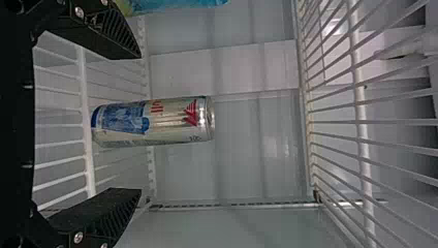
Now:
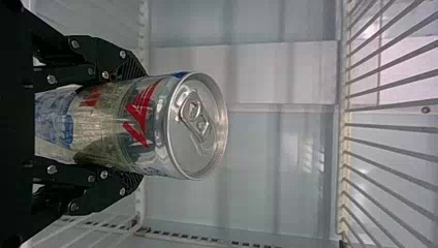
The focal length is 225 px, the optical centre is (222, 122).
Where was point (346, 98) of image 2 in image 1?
[306, 82]
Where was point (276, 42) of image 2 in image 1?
[250, 44]
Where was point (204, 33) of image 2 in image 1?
[191, 41]
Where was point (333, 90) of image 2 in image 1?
[296, 77]
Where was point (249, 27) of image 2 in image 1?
[227, 34]
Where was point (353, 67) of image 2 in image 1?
[308, 58]
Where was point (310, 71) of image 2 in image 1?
[278, 64]
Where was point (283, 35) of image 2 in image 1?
[254, 38]
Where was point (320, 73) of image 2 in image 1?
[286, 65]
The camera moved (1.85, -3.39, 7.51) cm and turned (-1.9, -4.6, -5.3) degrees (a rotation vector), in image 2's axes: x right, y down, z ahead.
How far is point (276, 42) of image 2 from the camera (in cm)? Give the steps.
Same point in image 1: (250, 44)
Lens distortion: small
Without the rotation = (250, 44) rotated by (1.9, 4.6, 5.3) degrees = (277, 38)
Disparity in y = 38 - 42 = -4 px, too small to triangulate
Depth ≈ 30.3 cm
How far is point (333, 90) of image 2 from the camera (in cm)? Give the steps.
Same point in image 1: (296, 77)
Lens distortion: small
Without the rotation = (296, 77) rotated by (1.9, 4.6, 5.3) degrees = (322, 76)
Disparity in y = 76 - 90 = -14 px
Pixels from centre = 76 - 122 = -46 px
Depth = (focal length × move down - pixels from centre × move ahead) / disparity = (225 × (-3.39) - (-46) × 7.51) / (-14) = (-762.75 - (-345.46)) / (-14) = -417.29 / (-14) = 29.8 cm
